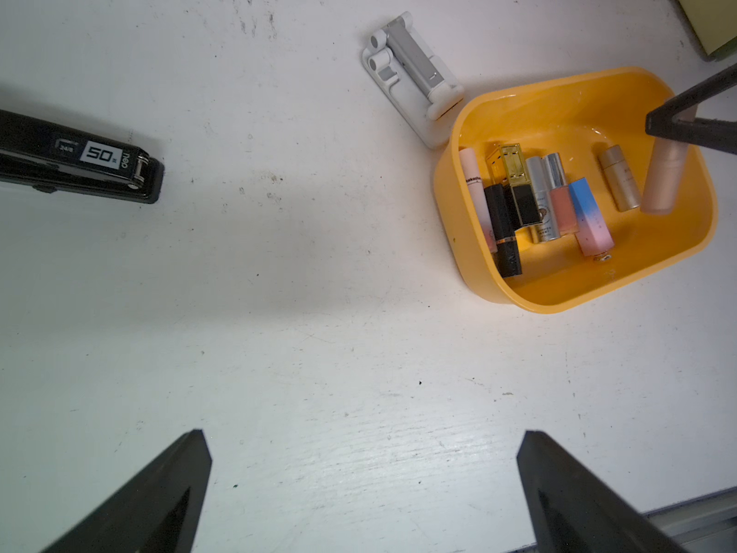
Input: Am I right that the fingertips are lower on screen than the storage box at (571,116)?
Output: yes
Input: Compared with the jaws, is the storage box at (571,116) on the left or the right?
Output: right
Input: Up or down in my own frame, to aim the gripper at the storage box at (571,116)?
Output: up
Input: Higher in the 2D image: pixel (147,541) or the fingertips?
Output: the fingertips
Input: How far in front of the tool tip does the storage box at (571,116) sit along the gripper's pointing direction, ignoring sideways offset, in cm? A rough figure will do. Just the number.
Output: 28
